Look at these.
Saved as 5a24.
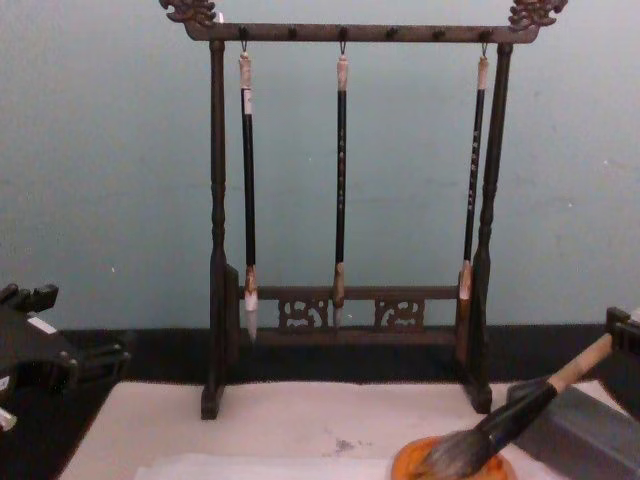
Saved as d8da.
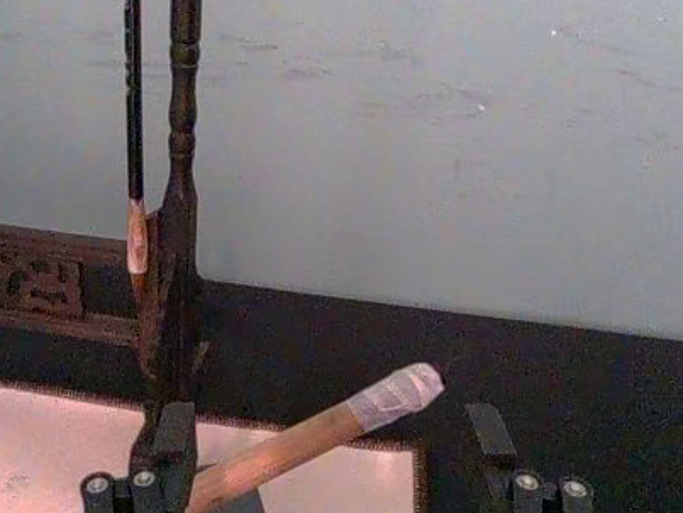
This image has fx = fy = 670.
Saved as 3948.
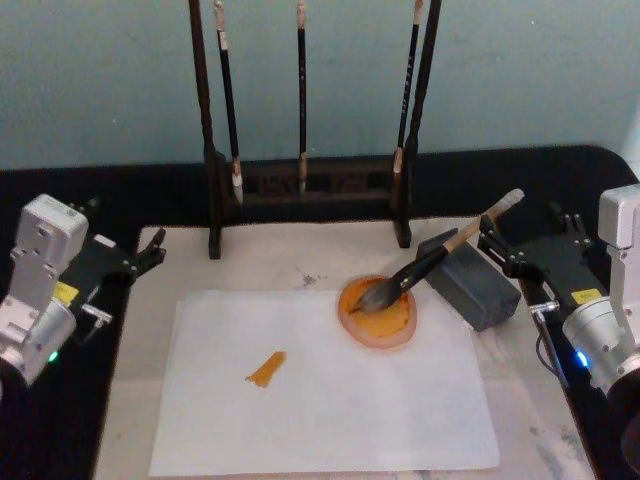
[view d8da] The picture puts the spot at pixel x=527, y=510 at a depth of 5.3 in.
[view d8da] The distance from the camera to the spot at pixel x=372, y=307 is 19.6 in.
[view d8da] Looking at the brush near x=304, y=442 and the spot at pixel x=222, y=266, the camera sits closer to the brush near x=304, y=442.
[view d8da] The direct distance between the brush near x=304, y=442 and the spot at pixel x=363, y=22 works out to 11.2 in.
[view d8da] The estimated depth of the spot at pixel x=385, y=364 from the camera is 17.3 in.
